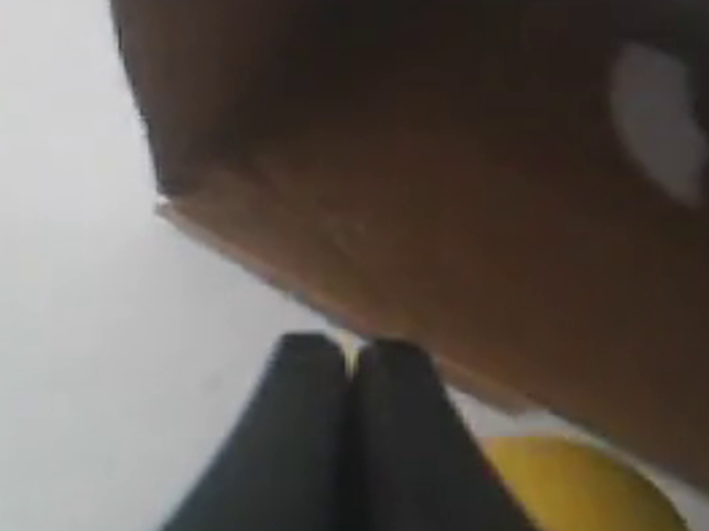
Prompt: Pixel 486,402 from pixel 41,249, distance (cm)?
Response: 11.6 centimeters

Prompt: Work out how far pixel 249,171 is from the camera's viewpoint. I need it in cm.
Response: 33.0 centimeters

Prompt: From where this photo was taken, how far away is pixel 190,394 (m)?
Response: 0.308 meters

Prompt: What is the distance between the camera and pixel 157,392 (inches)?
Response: 12.2 inches

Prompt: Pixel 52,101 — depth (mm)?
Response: 356 millimeters

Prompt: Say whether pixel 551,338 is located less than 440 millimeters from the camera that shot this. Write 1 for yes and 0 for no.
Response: 1

